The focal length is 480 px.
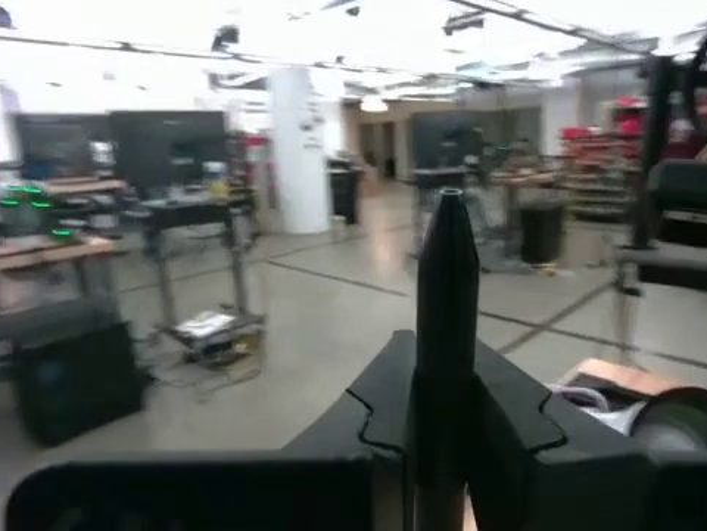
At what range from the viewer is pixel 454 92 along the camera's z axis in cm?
476.1

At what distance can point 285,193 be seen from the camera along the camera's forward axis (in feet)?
16.248

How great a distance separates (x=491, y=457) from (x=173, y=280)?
13.174 ft

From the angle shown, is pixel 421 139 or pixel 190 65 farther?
pixel 190 65

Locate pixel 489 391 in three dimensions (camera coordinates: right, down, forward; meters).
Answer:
(0.022, 0.020, 0.075)

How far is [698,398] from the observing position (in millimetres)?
363

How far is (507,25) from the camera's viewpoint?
4.352m

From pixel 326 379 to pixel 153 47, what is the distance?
391.8cm

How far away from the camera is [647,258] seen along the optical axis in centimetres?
88.1

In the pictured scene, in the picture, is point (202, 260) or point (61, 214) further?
point (202, 260)

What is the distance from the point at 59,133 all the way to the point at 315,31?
254.9cm

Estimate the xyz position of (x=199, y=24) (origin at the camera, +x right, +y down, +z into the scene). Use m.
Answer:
(-1.479, -2.332, 4.744)

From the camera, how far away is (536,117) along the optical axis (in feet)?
14.477

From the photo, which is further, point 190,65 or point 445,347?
point 190,65

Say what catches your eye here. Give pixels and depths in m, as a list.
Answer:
- dark pen [448,295]: 0.078 m

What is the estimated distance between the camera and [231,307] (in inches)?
117.66

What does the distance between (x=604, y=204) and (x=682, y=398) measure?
4394 mm

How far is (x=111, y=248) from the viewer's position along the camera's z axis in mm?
2261
